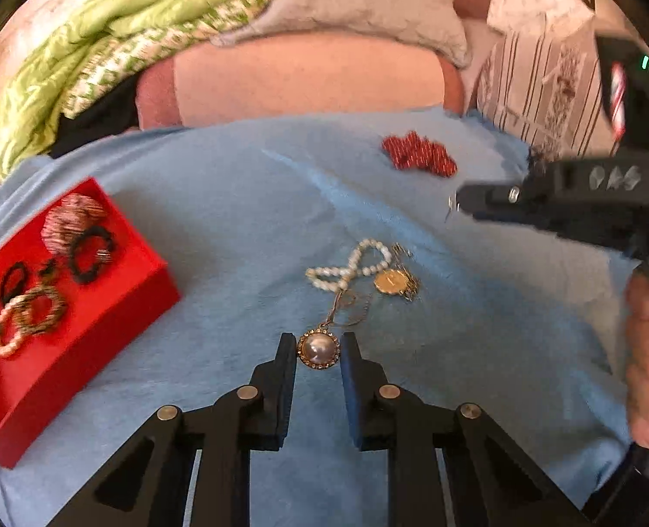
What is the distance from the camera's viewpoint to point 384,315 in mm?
169

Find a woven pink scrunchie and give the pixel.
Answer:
(72,218)

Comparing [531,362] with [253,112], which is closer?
[531,362]

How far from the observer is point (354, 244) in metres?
0.214

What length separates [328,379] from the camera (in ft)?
0.450

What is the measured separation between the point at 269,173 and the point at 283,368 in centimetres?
24.2

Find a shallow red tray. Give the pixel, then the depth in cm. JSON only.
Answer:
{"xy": [117, 311], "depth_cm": 12.1}

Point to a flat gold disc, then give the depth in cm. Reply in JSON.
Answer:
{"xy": [389, 281], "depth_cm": 18.6}

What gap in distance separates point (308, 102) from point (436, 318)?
0.496m

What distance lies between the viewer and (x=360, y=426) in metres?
0.064

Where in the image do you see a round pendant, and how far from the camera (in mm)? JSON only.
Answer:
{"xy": [318, 351], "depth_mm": 106}

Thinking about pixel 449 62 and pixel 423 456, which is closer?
pixel 423 456

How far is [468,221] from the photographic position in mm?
250

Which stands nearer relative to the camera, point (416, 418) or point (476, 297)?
point (416, 418)

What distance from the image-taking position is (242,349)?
146 millimetres

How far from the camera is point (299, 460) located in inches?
4.11

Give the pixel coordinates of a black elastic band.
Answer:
(90, 253)

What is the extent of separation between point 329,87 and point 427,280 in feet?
1.571

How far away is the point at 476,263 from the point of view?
20.7cm

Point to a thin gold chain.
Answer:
[342,303]

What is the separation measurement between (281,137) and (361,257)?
0.258 metres

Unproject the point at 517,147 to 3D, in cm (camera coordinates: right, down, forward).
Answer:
(44.8, -27.3, 45.4)

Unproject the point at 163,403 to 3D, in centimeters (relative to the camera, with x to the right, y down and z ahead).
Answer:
(-9.1, 7.9, 11.5)
